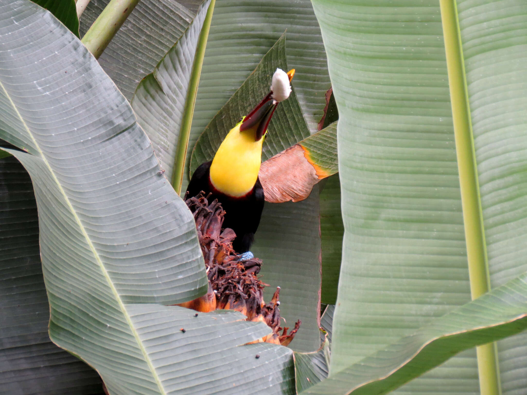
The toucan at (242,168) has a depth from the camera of 120 cm.
